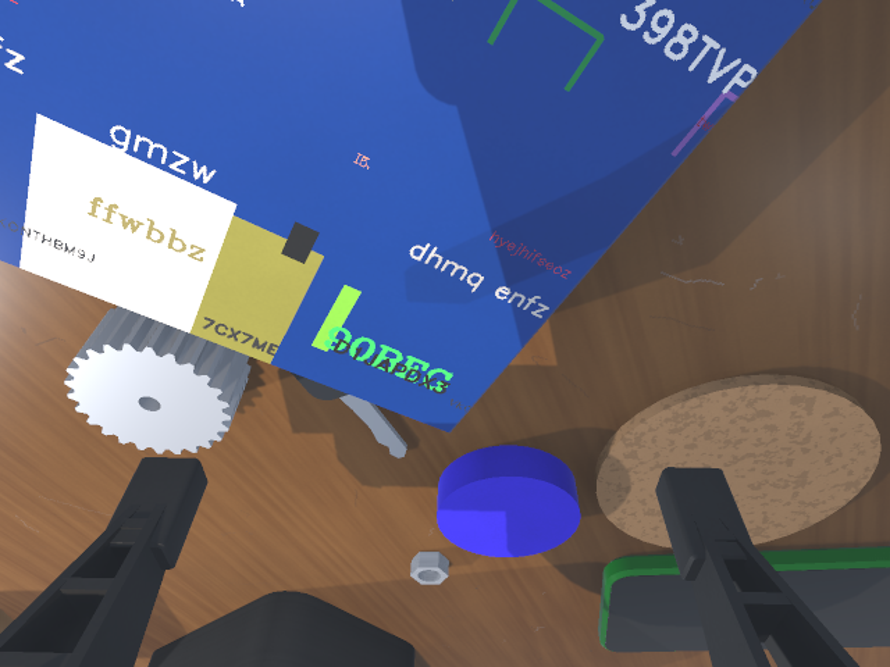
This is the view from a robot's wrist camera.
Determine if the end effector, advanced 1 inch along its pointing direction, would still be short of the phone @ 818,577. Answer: yes
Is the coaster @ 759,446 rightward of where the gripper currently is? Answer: yes
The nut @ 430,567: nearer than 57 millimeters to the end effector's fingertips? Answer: no
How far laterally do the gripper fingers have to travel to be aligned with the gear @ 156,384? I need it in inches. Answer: left: 3
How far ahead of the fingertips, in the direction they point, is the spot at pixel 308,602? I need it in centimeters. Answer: 6
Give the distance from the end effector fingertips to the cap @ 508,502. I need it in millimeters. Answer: 86
